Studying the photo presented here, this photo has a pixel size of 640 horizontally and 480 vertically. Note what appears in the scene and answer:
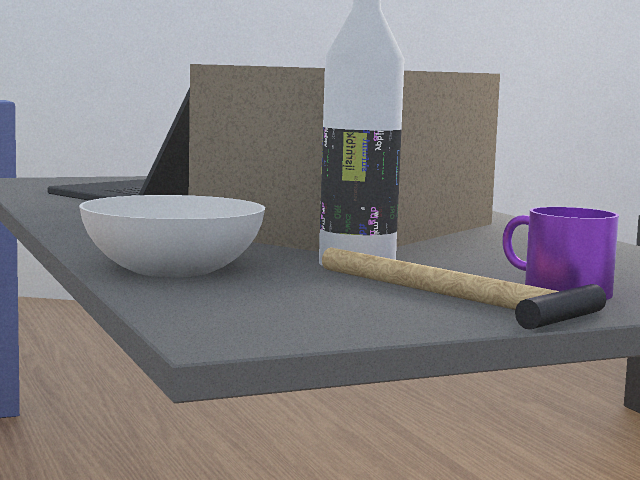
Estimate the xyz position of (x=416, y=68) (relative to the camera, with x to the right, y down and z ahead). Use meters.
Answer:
(0.380, -0.676, 4.202)

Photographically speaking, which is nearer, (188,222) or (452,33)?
(188,222)

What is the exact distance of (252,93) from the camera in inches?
52.00

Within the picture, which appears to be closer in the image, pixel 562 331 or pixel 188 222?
pixel 562 331

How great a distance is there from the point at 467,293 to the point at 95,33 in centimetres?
365.2

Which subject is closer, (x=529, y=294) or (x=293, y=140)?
(x=529, y=294)

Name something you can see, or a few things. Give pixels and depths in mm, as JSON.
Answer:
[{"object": "hammer", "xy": [473, 287], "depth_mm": 1022}, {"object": "mug", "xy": [566, 247], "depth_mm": 1046}]

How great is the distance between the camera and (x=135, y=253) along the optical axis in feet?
3.506

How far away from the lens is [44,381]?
11.225 ft

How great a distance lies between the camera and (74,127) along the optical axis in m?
4.478

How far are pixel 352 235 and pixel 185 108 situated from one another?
463 millimetres

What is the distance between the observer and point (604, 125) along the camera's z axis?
4115 millimetres

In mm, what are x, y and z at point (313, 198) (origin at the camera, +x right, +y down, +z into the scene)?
(-8, -50, 1288)

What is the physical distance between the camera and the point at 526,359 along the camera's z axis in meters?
0.915

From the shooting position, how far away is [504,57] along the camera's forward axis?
413.9 cm

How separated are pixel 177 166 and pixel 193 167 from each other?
232 mm

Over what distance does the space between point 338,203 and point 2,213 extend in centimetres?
67.0

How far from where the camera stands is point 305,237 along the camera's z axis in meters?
1.301
